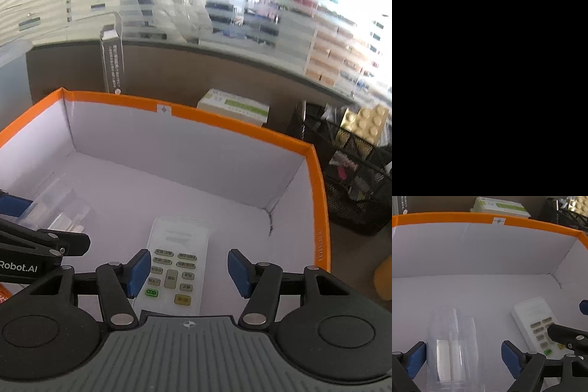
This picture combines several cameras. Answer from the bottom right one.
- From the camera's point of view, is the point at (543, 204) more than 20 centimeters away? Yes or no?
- yes
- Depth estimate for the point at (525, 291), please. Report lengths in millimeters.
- about 269 millimeters
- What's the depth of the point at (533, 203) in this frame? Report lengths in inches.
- about 13.1 inches
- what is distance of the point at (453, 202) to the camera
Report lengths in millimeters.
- about 298 millimeters
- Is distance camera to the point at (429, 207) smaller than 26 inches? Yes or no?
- yes
